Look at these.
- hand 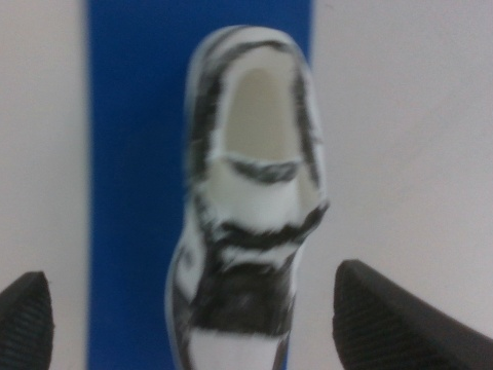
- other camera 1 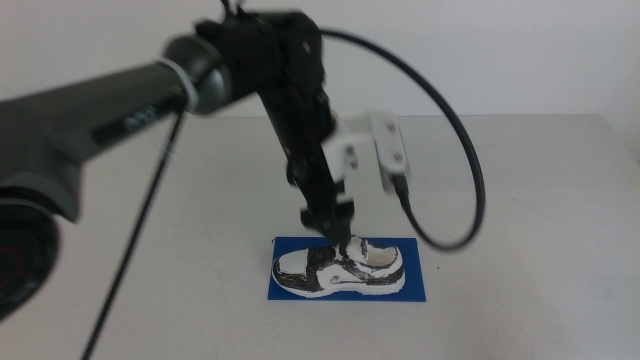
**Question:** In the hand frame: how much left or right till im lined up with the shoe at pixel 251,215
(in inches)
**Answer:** 0.8 in right.

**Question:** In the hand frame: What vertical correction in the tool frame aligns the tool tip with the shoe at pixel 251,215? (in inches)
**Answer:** 0.4 in up.

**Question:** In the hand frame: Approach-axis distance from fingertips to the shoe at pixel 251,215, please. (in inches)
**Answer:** 1.4 in.

